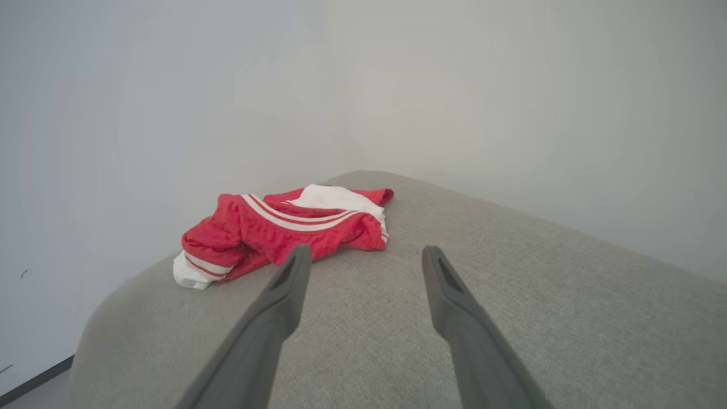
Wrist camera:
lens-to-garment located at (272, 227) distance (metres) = 0.31
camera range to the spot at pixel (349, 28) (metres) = 0.66
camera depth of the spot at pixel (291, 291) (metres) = 0.08
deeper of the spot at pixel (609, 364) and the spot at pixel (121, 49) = spot at pixel (121, 49)
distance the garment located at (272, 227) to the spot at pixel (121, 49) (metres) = 0.66
